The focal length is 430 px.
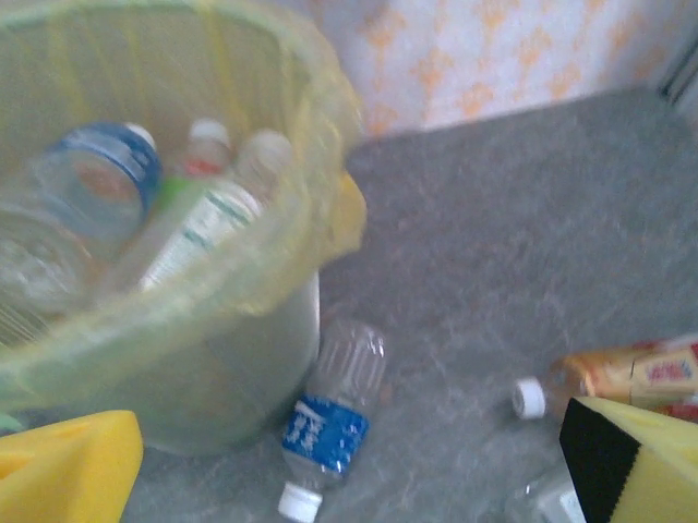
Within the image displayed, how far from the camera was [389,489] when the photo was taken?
1.190 ft

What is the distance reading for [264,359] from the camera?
26.6cm

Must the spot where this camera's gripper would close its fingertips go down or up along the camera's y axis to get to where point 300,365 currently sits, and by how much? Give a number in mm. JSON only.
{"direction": "down", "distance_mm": 47}

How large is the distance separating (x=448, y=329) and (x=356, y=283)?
0.364 ft

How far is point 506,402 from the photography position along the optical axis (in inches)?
15.80

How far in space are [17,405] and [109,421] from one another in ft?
0.270

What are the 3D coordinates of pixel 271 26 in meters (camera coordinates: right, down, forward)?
(-0.043, -0.139, 0.250)

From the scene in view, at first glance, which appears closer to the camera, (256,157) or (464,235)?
(256,157)

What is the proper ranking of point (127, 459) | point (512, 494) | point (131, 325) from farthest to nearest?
point (512, 494) → point (131, 325) → point (127, 459)

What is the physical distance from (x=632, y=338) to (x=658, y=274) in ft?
0.314

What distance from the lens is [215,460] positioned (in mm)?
380

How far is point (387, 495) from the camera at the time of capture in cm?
36.1

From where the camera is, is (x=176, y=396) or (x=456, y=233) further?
(x=456, y=233)

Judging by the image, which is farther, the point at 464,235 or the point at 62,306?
the point at 464,235

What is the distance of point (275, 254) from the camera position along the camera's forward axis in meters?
0.163

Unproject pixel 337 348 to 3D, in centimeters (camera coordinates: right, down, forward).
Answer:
(-0.5, 7.5, 37.6)

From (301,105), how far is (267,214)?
0.258 feet

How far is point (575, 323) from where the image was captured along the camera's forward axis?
0.445 m

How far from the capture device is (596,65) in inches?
24.29

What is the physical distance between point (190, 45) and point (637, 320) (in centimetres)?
48.8

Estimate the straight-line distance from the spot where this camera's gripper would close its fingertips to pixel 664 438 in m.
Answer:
0.057

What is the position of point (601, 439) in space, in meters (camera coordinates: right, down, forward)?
(0.047, 0.032, 0.078)

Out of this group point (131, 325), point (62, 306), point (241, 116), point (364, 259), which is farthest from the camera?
point (364, 259)

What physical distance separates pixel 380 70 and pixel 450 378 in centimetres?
37.0

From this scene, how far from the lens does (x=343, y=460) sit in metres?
0.327

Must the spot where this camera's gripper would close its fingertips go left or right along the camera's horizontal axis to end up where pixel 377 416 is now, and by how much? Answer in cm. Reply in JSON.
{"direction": "right", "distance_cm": 3.0}

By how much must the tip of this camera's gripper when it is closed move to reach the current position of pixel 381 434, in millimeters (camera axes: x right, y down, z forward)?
(33, 121, 295)
